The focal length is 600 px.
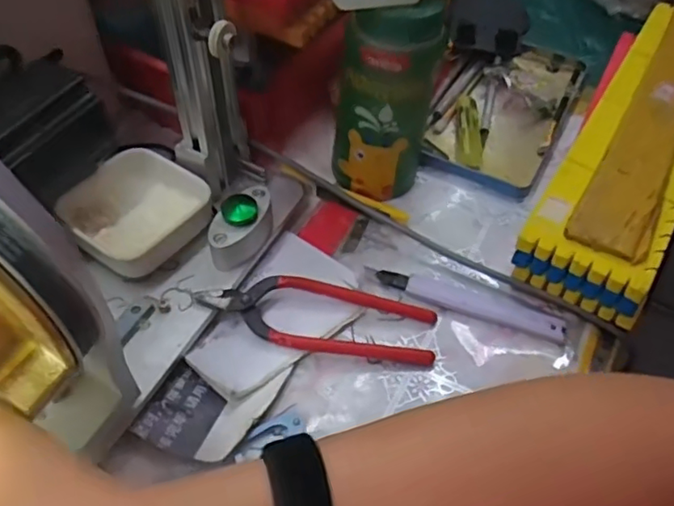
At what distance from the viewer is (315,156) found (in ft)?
1.566

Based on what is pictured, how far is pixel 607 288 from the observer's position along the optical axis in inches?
14.55

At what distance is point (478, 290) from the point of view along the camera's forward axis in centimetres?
40.9

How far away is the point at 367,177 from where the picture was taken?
44.2 centimetres

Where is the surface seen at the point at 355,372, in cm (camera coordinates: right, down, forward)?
(1.1, 7.3, 37.1)

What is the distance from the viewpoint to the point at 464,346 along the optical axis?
1.259 ft

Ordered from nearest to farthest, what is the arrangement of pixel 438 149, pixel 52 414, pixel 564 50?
pixel 52 414 < pixel 438 149 < pixel 564 50

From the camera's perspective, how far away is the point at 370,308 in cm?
39.7

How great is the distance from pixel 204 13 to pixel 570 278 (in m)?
0.270

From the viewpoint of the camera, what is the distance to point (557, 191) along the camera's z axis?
1.327 ft

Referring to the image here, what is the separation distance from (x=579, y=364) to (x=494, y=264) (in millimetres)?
85

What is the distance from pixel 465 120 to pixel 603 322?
0.674 ft

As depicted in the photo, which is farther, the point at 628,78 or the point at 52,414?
the point at 628,78

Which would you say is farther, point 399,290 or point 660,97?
point 660,97

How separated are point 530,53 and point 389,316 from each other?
336mm

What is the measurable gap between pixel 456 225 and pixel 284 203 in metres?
0.128

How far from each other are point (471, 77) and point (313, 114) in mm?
161

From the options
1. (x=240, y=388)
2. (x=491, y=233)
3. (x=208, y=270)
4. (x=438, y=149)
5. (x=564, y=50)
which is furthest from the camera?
(x=564, y=50)

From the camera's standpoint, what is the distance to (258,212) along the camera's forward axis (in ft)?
1.268

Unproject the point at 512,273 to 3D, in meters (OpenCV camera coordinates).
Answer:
(0.117, 0.014, 0.406)

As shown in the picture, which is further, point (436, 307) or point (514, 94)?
point (514, 94)

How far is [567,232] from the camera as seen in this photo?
379 millimetres

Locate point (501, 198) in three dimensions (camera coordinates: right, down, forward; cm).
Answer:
(12.6, -4.2, 46.4)
